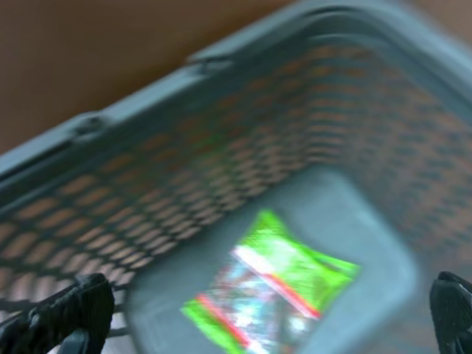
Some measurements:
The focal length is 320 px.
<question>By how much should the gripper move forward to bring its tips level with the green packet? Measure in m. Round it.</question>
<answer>0.24</answer>
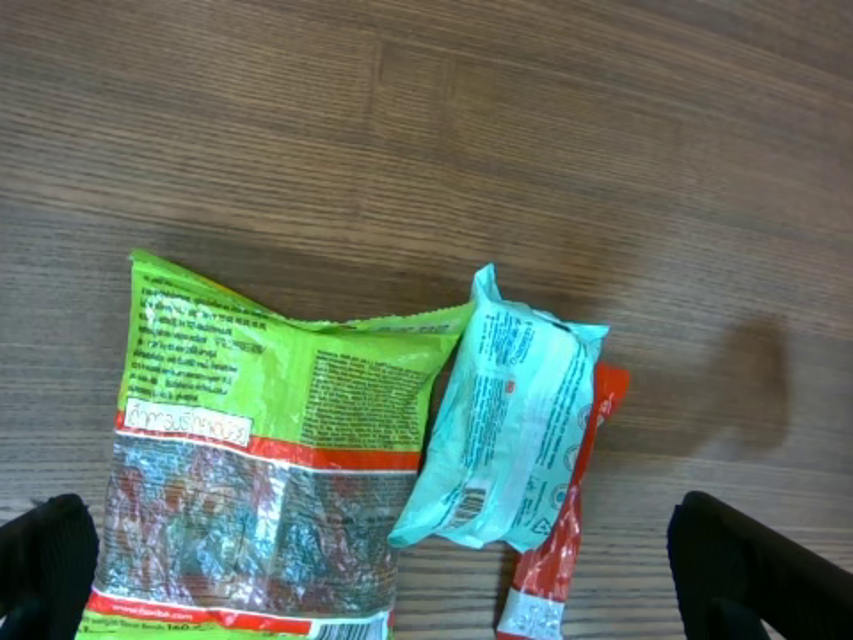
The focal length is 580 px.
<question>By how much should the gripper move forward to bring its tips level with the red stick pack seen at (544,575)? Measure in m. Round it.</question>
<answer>0.13</answer>
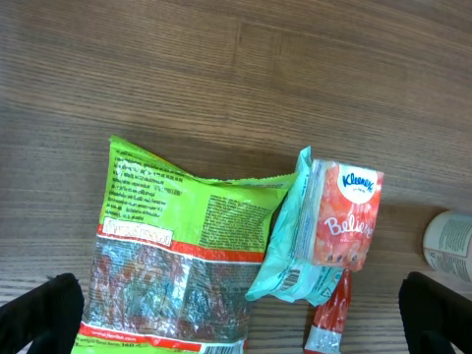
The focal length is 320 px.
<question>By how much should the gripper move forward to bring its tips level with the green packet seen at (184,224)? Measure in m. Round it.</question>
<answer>0.12</answer>
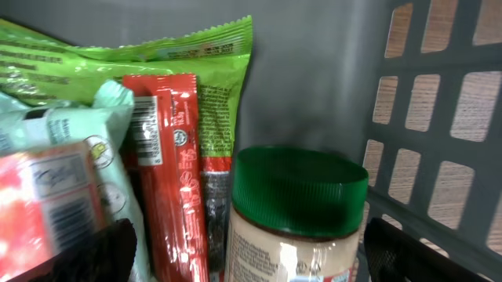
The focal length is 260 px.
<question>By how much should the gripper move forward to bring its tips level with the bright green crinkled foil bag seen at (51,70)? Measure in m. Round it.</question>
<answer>0.05</answer>
